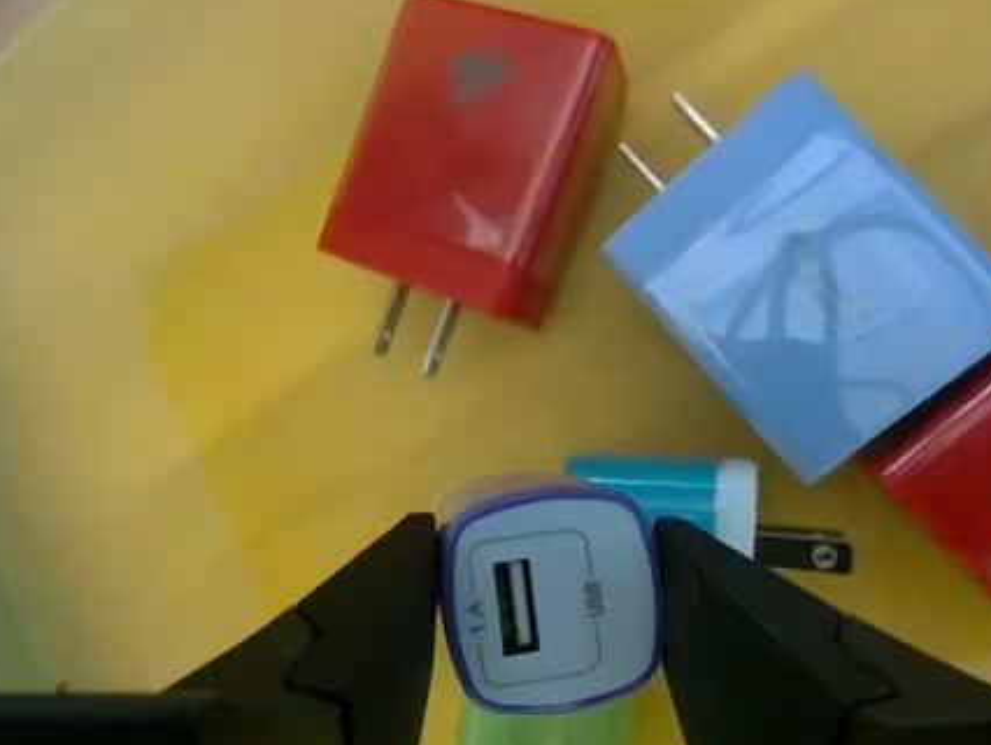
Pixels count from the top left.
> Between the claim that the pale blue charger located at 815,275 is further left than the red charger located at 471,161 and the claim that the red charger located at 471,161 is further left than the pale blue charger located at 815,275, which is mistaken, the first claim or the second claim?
the first claim
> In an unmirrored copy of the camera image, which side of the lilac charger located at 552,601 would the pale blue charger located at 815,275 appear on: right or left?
right
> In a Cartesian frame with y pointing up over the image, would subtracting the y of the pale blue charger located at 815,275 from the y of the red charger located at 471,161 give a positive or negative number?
positive
